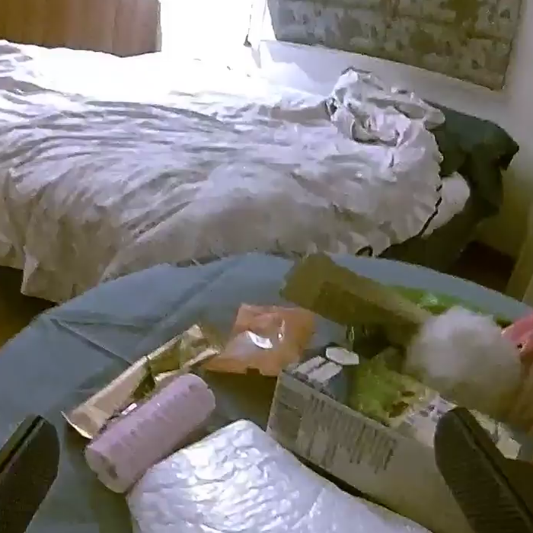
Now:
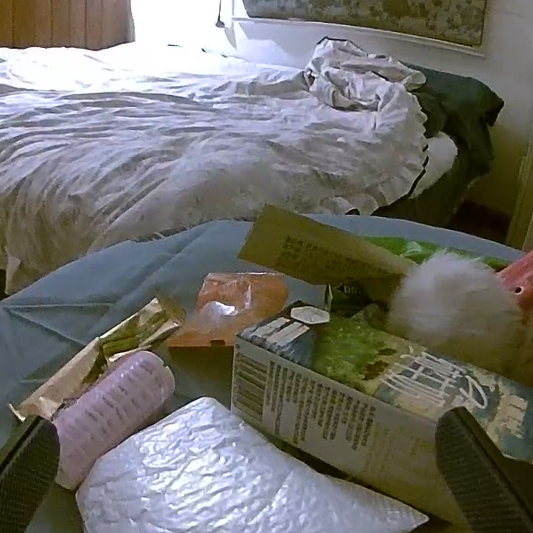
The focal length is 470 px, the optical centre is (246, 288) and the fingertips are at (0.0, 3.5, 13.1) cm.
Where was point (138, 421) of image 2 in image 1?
[183, 436]
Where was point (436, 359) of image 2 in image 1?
[447, 403]
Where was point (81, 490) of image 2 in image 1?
[132, 494]
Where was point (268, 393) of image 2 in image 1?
[305, 421]
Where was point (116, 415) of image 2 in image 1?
[166, 429]
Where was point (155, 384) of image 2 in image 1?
[199, 404]
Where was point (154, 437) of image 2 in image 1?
[202, 452]
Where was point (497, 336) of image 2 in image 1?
[499, 385]
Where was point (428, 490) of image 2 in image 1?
[434, 511]
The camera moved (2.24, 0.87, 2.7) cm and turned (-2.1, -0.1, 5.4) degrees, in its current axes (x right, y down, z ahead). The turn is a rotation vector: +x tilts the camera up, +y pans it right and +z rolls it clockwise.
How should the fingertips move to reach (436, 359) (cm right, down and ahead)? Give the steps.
Same point in image 1: (447, 403)
Lens distortion: too large to triangulate
Depth ≈ 16.0 cm
Right of the camera ≈ 6.9 cm
Down from the camera ≈ 2.6 cm
From the fingertips = (right, down, depth) − fingertips = (6.9, 2.6, 16.0) − (0.0, 3.5, 13.1) = (6.9, -0.9, 2.9) cm
Would closing now pinch that exact spot? no
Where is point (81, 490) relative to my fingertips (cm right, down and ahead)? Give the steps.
Same point in image 1: (132, 494)
Lens distortion: too large to triangulate
Depth ≈ 15.3 cm
Right of the camera ≈ -6.1 cm
Down from the camera ≈ 7.4 cm
From the fingertips = (right, down, depth) − fingertips = (-6.1, 7.4, 15.3) − (0.0, 3.5, 13.1) = (-6.1, 3.9, 2.2) cm
Would closing now pinch that exact spot? no
